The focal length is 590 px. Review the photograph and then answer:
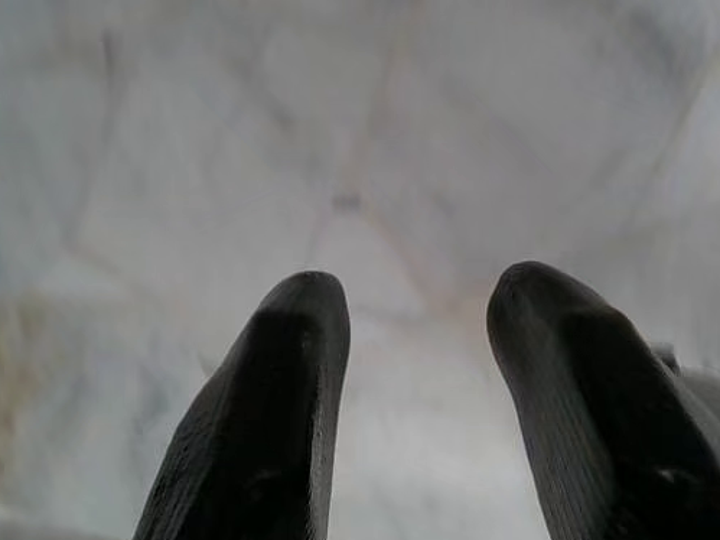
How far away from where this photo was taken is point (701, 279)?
587mm

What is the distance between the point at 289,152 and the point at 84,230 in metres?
0.327

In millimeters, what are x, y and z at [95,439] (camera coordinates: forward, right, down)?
(838, -369, 238)

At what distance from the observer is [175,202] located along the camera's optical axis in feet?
2.639

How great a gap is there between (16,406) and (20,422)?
0.024m

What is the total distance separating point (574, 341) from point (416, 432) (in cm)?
63.5

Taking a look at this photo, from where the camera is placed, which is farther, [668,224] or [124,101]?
[124,101]

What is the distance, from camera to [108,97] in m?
0.824

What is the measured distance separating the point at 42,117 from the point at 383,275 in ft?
1.837

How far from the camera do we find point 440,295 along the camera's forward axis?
0.662m

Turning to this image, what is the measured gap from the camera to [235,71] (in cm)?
78.4

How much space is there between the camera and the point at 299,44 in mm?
753

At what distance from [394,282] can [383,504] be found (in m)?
0.262

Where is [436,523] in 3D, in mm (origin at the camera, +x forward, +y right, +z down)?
(679, 89, 292)

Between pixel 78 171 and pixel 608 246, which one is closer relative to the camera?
pixel 608 246

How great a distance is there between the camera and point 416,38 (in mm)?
671

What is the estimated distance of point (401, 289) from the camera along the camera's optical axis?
67.3 cm

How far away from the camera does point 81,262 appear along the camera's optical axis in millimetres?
837

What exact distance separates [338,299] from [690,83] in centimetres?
62.6

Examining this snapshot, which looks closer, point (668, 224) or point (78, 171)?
point (668, 224)

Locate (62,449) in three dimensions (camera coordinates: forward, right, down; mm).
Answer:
(850, -421, 255)
